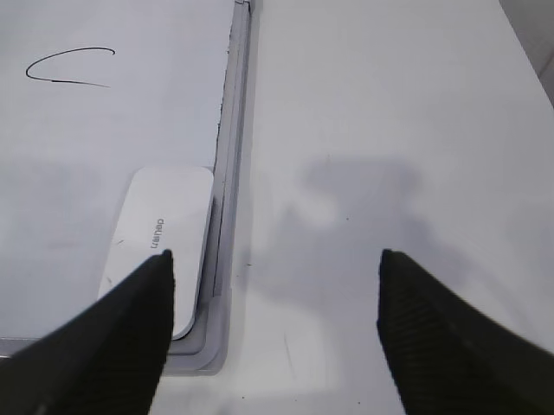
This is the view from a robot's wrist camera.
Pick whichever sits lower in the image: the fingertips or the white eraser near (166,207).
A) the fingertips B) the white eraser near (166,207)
A)

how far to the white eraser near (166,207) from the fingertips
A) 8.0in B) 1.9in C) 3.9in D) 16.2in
A)

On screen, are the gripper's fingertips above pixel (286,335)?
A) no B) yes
B)

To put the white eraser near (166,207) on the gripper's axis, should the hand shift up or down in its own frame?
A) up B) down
B)

